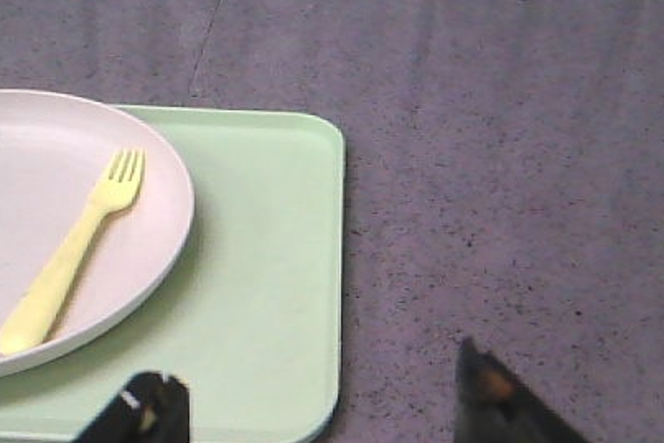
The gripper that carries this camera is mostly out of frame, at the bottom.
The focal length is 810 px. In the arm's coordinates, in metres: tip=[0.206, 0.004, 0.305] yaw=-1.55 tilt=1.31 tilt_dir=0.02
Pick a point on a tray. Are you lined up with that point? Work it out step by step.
Tray: pixel (266, 303)
Spot straight below the gripper: below the image
Error right in the image ≈ -0.026 m
Error up in the image ≈ 0.226 m
Image right, in the arm's axes = (cos(yaw), sin(yaw)) = (cos(-1.55), sin(-1.55)) = (0.021, -1.000)
Image up, in the arm's axes = (-sin(yaw), cos(yaw)) = (1.000, 0.021)
Move = error right × image right + error up × image up = -0.026 × (0.021, -1.000) + 0.226 × (1.000, 0.021) = (0.225, 0.031) m
Target = tip + move = (0.206, 0.004) + (0.225, 0.031) = (0.431, 0.035) m
Distance to move = √(0.225² + 0.031²) = 0.227 m
Lined up (within 0.02 m)? 0.227 ≥ 0.02, so no
